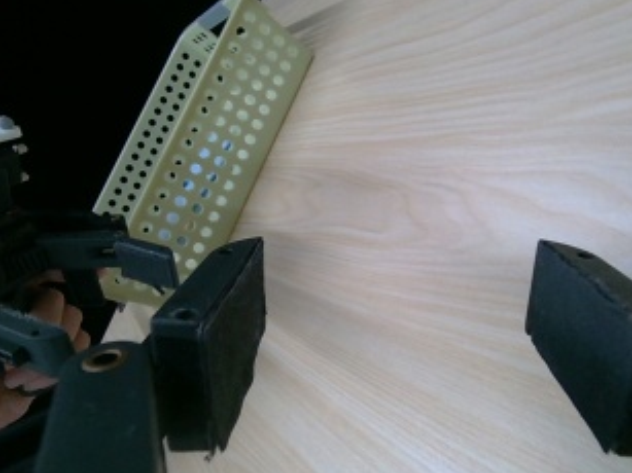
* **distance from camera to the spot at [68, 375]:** 0.064 metres
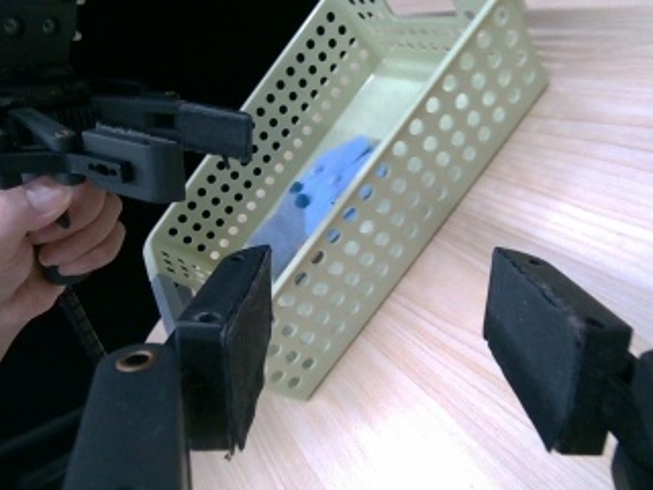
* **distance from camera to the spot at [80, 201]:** 0.231 metres
